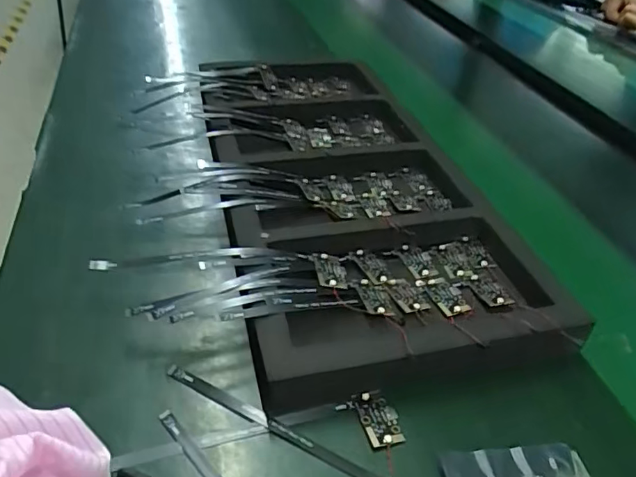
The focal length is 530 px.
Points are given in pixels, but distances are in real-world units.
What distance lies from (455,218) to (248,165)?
0.188 metres

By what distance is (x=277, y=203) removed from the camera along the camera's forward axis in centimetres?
45.5

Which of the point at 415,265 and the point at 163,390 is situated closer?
the point at 163,390

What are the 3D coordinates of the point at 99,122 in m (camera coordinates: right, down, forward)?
(-0.248, -0.132, 0.602)

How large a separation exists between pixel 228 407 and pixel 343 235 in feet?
0.521

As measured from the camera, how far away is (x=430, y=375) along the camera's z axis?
0.330m

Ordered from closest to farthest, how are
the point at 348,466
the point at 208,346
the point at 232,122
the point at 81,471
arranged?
1. the point at 81,471
2. the point at 348,466
3. the point at 208,346
4. the point at 232,122

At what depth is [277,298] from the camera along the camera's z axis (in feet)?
1.144

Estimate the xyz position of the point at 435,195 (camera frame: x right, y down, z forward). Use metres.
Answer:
(0.111, -0.040, 0.499)

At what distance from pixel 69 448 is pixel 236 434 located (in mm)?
103

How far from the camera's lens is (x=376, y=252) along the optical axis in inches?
16.54

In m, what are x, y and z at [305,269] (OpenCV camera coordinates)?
(-0.009, 0.022, 0.383)

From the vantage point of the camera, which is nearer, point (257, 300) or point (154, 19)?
point (257, 300)

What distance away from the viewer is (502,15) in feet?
6.131

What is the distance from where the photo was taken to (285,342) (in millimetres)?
319

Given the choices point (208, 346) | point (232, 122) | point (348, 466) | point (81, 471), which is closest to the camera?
point (81, 471)

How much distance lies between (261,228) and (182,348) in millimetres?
106

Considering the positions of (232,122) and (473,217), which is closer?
(473,217)

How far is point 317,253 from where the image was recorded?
0.400m

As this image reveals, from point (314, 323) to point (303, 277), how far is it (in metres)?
0.046

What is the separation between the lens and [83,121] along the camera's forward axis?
62.1cm

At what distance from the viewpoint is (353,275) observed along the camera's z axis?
0.392 m

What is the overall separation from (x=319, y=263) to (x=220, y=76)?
0.344 metres
